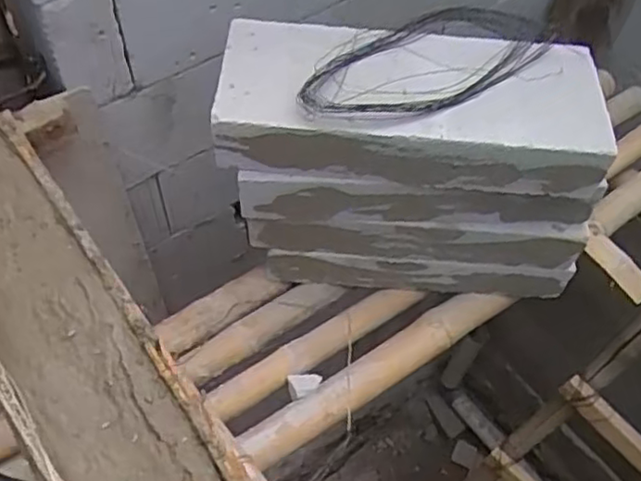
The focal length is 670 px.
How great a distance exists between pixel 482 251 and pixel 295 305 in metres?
0.340

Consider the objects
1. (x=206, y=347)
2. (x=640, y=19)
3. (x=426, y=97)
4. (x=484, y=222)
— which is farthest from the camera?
(x=640, y=19)

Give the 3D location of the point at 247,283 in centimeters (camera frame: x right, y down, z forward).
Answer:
(-12.9, 7.7, 119.0)

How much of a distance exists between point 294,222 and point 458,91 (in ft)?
1.055

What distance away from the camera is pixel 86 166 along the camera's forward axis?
112.4 centimetres

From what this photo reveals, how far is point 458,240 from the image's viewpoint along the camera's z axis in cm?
107.1

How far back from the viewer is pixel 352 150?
0.903 m

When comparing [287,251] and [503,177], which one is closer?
[503,177]

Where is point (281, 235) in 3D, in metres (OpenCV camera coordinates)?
(-0.064, -0.008, 1.085)

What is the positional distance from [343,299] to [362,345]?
91 mm

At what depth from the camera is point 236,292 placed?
1.188 metres

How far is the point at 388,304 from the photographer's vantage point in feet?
3.967

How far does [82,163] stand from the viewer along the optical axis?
1.114 meters

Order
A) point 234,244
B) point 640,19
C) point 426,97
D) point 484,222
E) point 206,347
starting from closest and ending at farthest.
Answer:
1. point 426,97
2. point 484,222
3. point 206,347
4. point 234,244
5. point 640,19

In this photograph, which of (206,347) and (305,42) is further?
(206,347)

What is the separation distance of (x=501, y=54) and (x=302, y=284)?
0.515m

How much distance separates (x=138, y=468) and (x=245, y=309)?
26.17 inches

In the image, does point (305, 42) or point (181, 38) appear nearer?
point (305, 42)

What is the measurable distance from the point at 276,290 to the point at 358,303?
150 millimetres

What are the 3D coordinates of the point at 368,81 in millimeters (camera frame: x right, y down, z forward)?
(66, -220, 929)

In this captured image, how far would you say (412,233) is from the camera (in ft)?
3.499

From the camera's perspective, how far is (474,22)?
97.7 centimetres

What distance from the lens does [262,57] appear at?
0.954 metres
